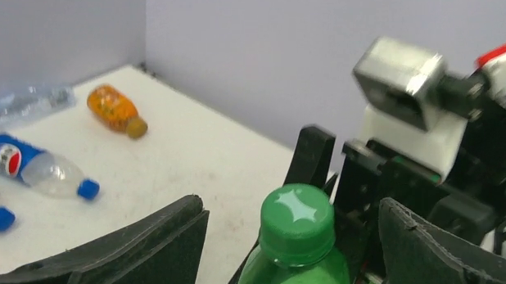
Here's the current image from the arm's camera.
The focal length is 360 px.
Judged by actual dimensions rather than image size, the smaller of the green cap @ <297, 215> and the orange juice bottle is the green cap.
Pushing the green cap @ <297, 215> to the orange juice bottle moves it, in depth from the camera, farther
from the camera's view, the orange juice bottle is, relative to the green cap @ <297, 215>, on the left.
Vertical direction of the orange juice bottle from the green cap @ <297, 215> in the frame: up
